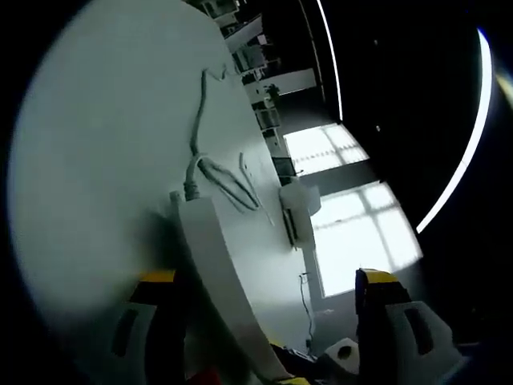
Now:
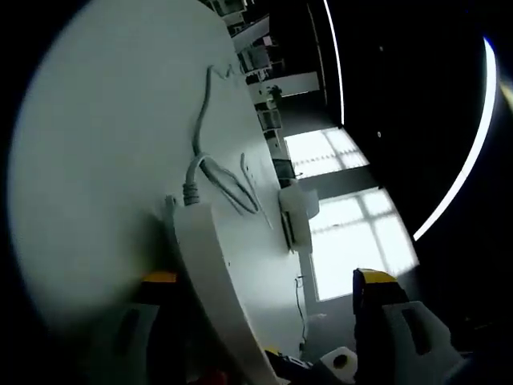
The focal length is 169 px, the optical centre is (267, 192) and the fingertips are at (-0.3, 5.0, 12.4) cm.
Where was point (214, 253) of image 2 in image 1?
[220, 247]
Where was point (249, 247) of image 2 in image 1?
[251, 245]
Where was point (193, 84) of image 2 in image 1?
[189, 88]
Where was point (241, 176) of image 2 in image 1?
[240, 174]
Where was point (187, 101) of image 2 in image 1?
[184, 104]
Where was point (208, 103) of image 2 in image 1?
[205, 105]
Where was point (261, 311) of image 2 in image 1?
[266, 309]
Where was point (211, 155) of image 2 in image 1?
[208, 155]
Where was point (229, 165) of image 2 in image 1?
[227, 164]
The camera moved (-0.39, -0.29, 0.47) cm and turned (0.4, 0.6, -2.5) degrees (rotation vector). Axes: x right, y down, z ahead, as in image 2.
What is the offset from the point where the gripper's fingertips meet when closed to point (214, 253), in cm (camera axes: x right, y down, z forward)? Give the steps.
Match in image 1: (220, 247)
Lens distortion: small
Corrected for the turn = (220, 247) rotated by (-0.4, -0.6, 2.5) degrees = (216, 246)
Disparity in y = 246 - 253 = -7 px, too small to triangulate
Estimated depth ~ 8.8 cm
Right of the camera ~ -3.0 cm
Down from the camera ~ 3.4 cm
Offset = (right, down, depth) - fingertips = (-3.0, 3.4, 8.8) - (-0.3, 5.0, 12.4) = (-2.7, -1.6, -3.6) cm
Is that point where the fingertips would close? maybe
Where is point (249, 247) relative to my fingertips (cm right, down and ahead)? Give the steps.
Match in image 1: (251, 245)
Lens distortion: small
Corrected for the turn = (251, 245) rotated by (-0.4, -0.6, 2.5) degrees = (247, 246)
Disparity in x = 247 - 249 = -2 px, too small to triangulate
Estimated depth ~ 30.1 cm
Right of the camera ~ -3.4 cm
Down from the camera ~ 10.2 cm
Offset = (right, down, depth) - fingertips = (-3.4, 10.2, 30.1) - (-0.3, 5.0, 12.4) = (-3.1, 5.2, 17.7) cm
Is that point where the fingertips would close? no
